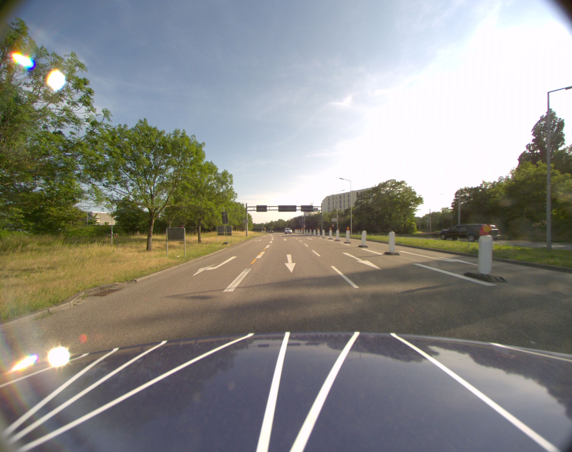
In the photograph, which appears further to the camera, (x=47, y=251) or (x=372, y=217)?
(x=372, y=217)

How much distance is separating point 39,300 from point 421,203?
58.8 m

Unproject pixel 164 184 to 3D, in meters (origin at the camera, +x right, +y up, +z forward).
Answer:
(-11.54, 3.91, 19.73)

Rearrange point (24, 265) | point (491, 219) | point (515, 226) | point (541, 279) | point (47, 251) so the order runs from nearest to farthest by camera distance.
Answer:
point (541, 279) → point (24, 265) → point (47, 251) → point (515, 226) → point (491, 219)

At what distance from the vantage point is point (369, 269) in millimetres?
7746

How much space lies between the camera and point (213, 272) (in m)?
8.34

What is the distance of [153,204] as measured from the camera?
14.6m

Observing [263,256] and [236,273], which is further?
[263,256]

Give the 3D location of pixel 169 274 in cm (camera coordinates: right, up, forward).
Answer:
(-473, -197, 835)

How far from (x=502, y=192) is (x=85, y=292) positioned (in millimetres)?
49347

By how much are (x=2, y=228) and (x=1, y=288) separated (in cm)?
2679

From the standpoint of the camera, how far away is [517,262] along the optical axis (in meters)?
7.51

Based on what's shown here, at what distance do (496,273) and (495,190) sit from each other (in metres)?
39.1

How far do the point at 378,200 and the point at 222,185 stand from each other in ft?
113

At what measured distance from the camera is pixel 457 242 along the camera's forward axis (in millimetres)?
15017

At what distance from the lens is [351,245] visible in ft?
57.3

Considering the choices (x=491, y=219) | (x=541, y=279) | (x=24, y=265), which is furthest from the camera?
(x=491, y=219)

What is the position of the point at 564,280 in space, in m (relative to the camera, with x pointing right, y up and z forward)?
(7.75, -1.51, 5.59)

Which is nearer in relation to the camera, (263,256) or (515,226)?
(263,256)

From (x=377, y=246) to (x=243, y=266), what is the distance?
10.9 metres

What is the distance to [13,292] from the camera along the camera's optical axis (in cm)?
558

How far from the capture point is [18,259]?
1027 centimetres

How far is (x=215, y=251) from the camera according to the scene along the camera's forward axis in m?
15.5
